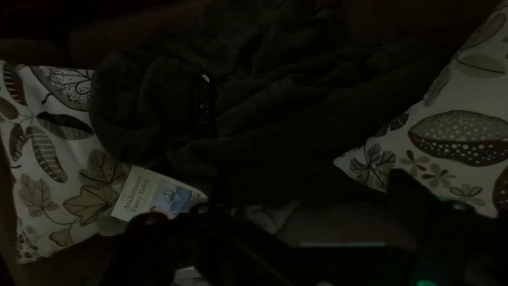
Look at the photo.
> Figure out the length of the remote.
A. 15cm
B. 24cm
A.
> distance camera the remote
A. 68cm
B. 119cm
C. 207cm
D. 39cm
A.
> Estimate the camera's range to the dark blanket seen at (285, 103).
A. 61cm
B. 42cm
A.
> Estimate depth: the fairy-tale book.
A. 35cm
B. 66cm
B.
